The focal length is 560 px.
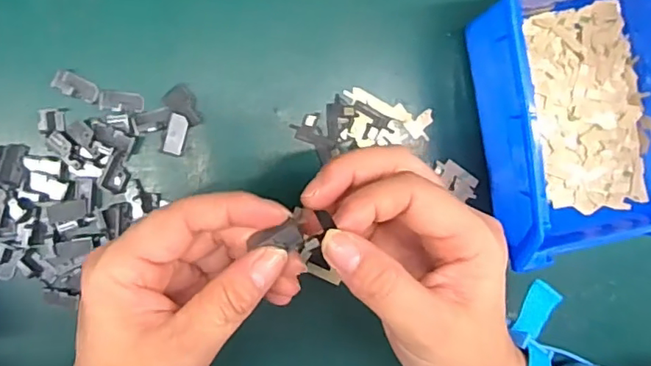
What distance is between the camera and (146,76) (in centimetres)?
29.6

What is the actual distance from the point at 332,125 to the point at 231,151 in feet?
0.188

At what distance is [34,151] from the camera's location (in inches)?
11.23

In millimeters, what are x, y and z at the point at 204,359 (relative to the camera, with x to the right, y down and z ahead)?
(-45, 66, 203)

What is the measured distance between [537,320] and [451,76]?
0.137m

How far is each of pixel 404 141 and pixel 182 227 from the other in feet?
0.499

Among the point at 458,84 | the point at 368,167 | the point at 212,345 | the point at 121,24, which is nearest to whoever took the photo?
the point at 212,345

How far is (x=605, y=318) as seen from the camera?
0.345 m

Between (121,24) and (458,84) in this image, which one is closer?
(121,24)

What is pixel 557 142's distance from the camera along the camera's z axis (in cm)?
32.6

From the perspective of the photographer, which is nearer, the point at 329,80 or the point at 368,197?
the point at 368,197

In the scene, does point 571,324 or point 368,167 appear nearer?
point 368,167

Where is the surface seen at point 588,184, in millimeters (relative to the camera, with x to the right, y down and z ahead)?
(148, 1, 329)

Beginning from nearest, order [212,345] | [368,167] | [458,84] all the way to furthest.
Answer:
1. [212,345]
2. [368,167]
3. [458,84]

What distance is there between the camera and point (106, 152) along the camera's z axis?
28.7cm

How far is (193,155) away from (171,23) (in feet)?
0.230

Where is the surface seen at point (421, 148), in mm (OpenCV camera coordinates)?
(53, -19, 320)

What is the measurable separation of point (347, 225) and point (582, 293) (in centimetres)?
20.0

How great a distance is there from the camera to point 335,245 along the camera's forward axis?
211 mm

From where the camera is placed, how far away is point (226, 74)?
0.988 feet

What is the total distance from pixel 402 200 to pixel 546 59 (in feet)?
0.504

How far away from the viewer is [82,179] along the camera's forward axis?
286 mm

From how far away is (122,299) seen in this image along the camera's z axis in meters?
0.198
